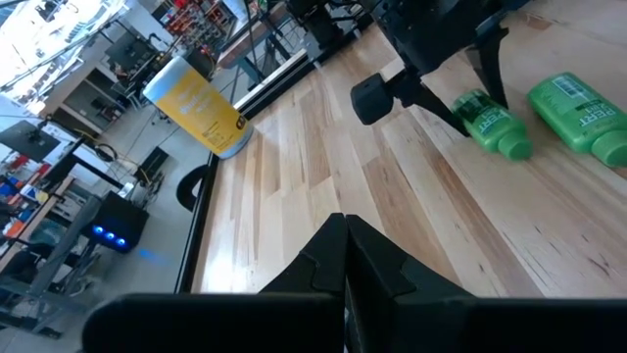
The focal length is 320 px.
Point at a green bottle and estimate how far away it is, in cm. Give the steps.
Pixel: (584, 118)
Edges: (566, 144), (602, 96)
Size in the image = sqrt((602 - 566)**2 + (144 - 96)**2) = 60 px
True size ~ 4.3 cm
Depth = focal length * true size / size in the image = 320 * 4.3 / 60 = 22.9 cm
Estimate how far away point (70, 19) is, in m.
4.470
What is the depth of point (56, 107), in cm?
455.6
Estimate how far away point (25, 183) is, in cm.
327.1
